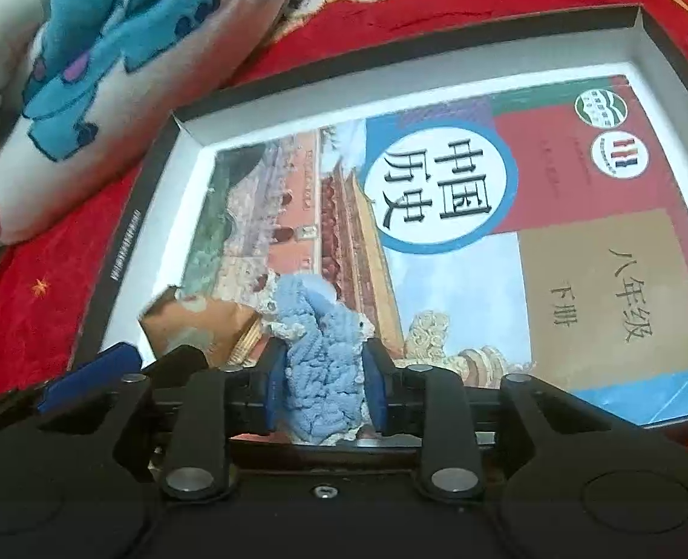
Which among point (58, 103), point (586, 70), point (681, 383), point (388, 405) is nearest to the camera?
point (388, 405)

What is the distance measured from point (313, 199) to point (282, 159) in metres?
0.043

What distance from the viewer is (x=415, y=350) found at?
180 mm

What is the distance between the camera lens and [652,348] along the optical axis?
14.0cm

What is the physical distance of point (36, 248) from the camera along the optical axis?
34.0cm

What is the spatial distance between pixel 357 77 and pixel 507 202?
123 millimetres

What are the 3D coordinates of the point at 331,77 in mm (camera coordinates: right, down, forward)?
(-7, -122, 255)

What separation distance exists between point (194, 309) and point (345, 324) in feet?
0.259

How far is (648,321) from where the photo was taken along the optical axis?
14.5 cm

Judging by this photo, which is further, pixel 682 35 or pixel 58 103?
pixel 58 103

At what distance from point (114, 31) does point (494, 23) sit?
0.272 m

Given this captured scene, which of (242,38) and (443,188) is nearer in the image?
(443,188)

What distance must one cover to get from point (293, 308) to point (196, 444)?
7.7 centimetres

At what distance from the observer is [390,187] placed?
0.737 ft

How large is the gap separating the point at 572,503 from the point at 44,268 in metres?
0.387

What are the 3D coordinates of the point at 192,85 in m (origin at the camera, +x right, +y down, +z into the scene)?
(-0.120, -0.153, 0.320)

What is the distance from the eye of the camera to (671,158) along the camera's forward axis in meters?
0.169

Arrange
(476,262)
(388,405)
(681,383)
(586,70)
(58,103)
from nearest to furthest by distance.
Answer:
1. (388,405)
2. (681,383)
3. (476,262)
4. (586,70)
5. (58,103)

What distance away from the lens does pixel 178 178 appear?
287mm

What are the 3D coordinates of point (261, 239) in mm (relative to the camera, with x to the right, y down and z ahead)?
(-45, -22, 240)

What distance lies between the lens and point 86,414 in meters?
0.077

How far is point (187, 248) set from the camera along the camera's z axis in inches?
10.12

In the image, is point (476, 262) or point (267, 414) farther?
point (476, 262)
